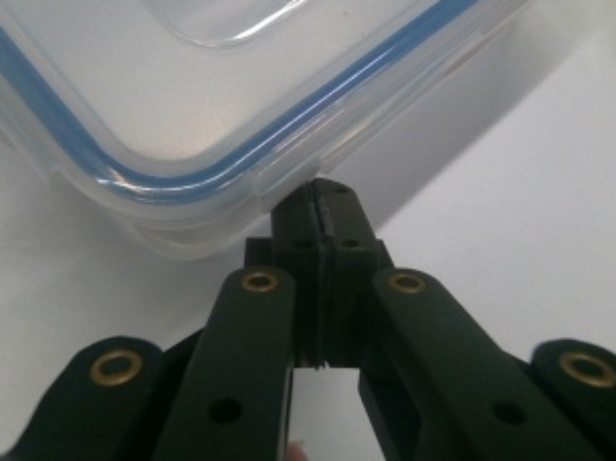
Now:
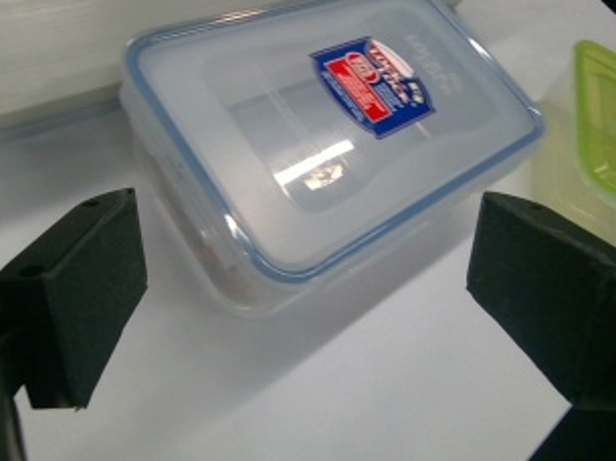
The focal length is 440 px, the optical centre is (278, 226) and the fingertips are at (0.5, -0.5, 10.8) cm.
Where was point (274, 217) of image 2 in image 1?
[134, 67]
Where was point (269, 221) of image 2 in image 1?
[123, 78]
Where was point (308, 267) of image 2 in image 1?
[211, 165]
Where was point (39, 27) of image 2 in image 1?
out of view
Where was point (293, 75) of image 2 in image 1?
out of view
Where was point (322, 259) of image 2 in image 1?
[243, 143]
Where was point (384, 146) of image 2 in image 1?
out of view
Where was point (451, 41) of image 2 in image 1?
out of view
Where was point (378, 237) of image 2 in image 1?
[368, 78]
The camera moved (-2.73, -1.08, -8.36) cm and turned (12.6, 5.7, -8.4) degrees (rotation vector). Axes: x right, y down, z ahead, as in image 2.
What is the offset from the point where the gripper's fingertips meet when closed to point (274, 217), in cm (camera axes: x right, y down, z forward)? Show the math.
Same point in image 1: (134, 67)
Lens distortion: small
Without the rotation = (134, 67) rotated by (-12.6, -5.7, 8.4) degrees = (111, 144)
Parallax in x = 111 - 274 = -163 px
Pixels from centre = 111 - 278 = -167 px
Depth = (focal length · move right - pixels from centre · move ahead) / parallax = (440 · (-2.73) - (-167) · (-8.36)) / (-163) = (-1201.2 - 1396.12) / (-163) = -2597.32 / (-163) = 15.9 cm
Right of the camera = (x - centre x) · depth / focal length = (274 - 278) · 15.9 / 440 = -0.1 cm
Down from the camera = (y - centre y) · depth / focal length = (217 - 226) · 15.9 / 440 = -0.3 cm
From the fingertips = (right, down, depth) - fingertips = (-0.1, -0.3, 15.9) - (0.5, -0.5, 10.8) = (-0.6, 0.2, 5.1) cm
Between the fingers? no
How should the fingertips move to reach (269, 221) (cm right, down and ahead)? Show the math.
Same point in image 1: (123, 78)
Lens distortion: small
Without the rotation = (123, 78) rotated by (-12.6, -5.7, 8.4) degrees = (98, 153)
Parallax in x = 98 - 269 = -171 px
Pixels from centre = 98 - 278 = -180 px
Depth = (focal length · move right - pixels from centre · move ahead) / parallax = (440 · (-2.73) - (-180) · (-8.36)) / (-171) = (-1201.2 - 1504.8) / (-171) = -2706 / (-171) = 15.8 cm
Right of the camera = (x - centre x) · depth / focal length = (269 - 278) · 15.8 / 440 = -0.3 cm
Down from the camera = (y - centre y) · depth / focal length = (221 - 226) · 15.8 / 440 = -0.2 cm
From the fingertips = (right, down, depth) - fingertips = (-0.3, -0.2, 15.8) - (0.5, -0.5, 10.8) = (-0.8, 0.3, 5.0) cm
Between the fingers? no
